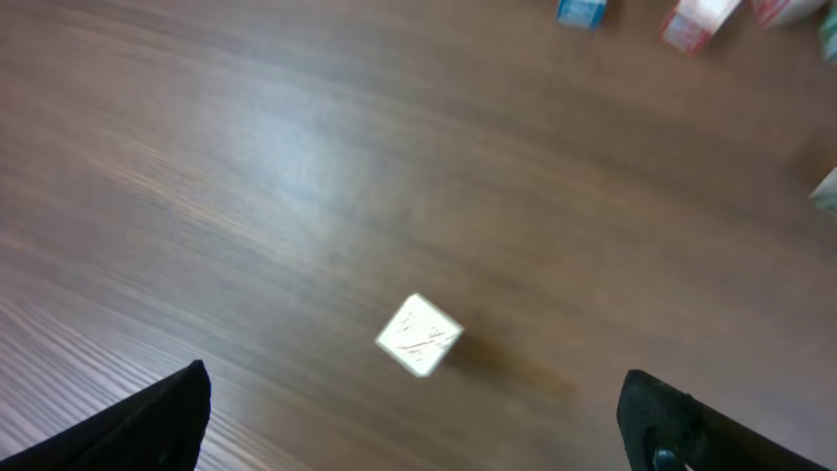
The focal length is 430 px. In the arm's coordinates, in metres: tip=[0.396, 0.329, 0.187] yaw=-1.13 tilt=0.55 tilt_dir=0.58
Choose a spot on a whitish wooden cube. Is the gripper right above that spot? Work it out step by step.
Whitish wooden cube: at (416, 339)
Spot straight below the gripper: (434, 331)
Gap right in the image ≈ -0.010 m
Gap up in the image ≈ -0.004 m
Image right, in the arm's axes = (cos(yaw), sin(yaw)) = (cos(-1.13), sin(-1.13)) = (0.427, -0.904)
Image up, in the arm's axes = (-sin(yaw), cos(yaw)) = (0.904, 0.427)
Move = gap right · image right + gap up · image up = -0.010 · (0.427, -0.904) + (-0.004) · (0.904, 0.427) = (-0.008, 0.007) m
Target = tip + move = (0.396, 0.329) + (-0.008, 0.007) = (0.388, 0.336) m
Length of the move = √((-0.008)² + 0.007²) = 0.011 m
Lined up (within 0.02 m)? 0.011 < 0.02, so yes
